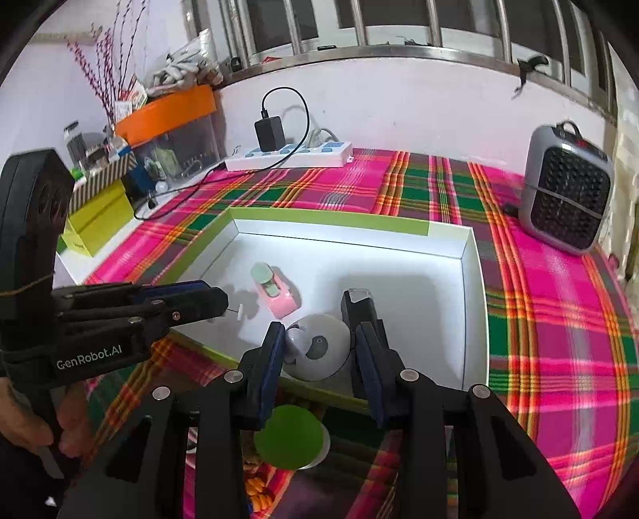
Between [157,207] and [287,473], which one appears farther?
[157,207]

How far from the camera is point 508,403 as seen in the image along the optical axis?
101mm

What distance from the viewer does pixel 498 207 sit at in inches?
9.96

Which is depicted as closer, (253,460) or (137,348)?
(137,348)

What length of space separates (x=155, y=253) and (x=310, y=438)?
30.6 centimetres

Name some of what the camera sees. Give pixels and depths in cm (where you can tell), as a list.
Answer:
- grey heater (567,199)
- round white panda toy (318,351): 11.6 cm
- black block (360,306): 14.7 cm
- green disc (290,437): 9.4 cm

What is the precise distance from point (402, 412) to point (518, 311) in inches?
6.25

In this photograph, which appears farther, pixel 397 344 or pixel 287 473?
pixel 397 344

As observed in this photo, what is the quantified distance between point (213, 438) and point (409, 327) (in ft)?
0.466

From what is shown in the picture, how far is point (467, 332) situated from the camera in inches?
5.55

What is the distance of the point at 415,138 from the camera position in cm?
39.9

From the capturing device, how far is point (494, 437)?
0.140ft

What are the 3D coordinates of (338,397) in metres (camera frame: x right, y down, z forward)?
(0.010, 0.062, 0.106)

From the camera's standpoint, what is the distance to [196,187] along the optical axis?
0.442 m

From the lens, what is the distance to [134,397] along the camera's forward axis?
13.7cm

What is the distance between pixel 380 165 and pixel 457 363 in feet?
1.111

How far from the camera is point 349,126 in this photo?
43.6 centimetres

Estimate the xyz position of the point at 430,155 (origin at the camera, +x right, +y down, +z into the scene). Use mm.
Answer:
(216, -215, 401)
